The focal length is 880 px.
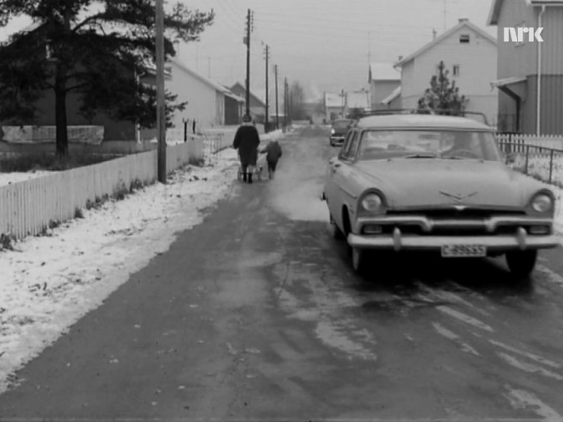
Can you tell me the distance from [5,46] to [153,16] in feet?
14.9

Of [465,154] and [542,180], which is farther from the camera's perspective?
[542,180]

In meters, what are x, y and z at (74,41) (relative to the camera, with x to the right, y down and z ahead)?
(-6.08, -4.96, 25.88)

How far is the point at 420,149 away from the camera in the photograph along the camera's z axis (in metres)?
10.3

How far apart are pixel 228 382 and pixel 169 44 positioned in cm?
2336

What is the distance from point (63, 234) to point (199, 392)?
7728 mm

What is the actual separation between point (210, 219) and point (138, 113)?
13253 mm

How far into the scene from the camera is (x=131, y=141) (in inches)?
1517

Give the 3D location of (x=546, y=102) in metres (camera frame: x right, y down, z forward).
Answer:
(10.12, -4.13, 33.71)

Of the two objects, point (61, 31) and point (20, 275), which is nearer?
point (20, 275)

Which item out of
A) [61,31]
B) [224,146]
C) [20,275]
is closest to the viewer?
[20,275]

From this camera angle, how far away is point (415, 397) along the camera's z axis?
5421 mm

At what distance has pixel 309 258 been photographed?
10.7 m

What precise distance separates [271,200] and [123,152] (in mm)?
18873

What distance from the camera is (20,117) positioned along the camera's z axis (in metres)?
27.0

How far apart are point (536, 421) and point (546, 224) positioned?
4.11m

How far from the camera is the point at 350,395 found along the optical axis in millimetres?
5476

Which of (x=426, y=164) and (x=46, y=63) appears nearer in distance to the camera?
(x=426, y=164)

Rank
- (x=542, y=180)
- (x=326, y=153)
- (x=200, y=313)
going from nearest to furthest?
1. (x=200, y=313)
2. (x=542, y=180)
3. (x=326, y=153)

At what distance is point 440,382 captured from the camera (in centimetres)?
573

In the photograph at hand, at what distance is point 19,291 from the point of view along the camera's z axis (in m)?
8.60

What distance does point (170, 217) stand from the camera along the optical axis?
15189 millimetres

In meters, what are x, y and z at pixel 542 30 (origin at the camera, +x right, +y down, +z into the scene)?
(9.78, -6.79, 33.12)
